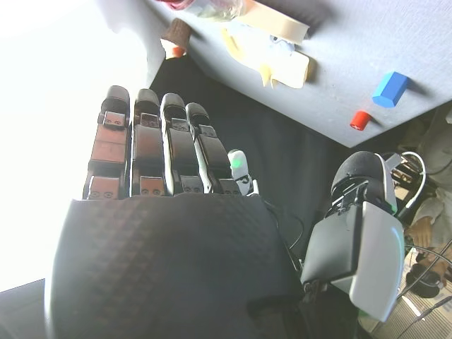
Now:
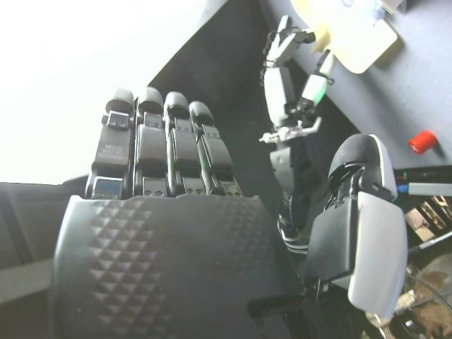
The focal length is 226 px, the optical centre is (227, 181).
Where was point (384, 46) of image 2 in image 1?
[303, 64]
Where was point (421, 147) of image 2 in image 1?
[361, 124]
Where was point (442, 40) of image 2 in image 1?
[341, 50]
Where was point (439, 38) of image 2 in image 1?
[339, 49]
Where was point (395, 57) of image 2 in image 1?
[315, 70]
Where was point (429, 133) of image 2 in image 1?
[362, 112]
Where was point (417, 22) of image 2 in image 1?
[320, 43]
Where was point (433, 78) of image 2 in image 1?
[347, 75]
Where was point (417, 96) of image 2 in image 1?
[341, 90]
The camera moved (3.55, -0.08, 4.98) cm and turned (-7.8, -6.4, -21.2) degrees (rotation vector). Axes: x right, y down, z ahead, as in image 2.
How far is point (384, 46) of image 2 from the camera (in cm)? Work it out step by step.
In image 1: (303, 64)
Lens distortion: too large to triangulate
Estimated depth ~ 30.3 cm
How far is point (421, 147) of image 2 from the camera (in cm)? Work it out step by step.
In image 1: (361, 124)
Lens distortion: too large to triangulate
Estimated depth ~ 35.9 cm
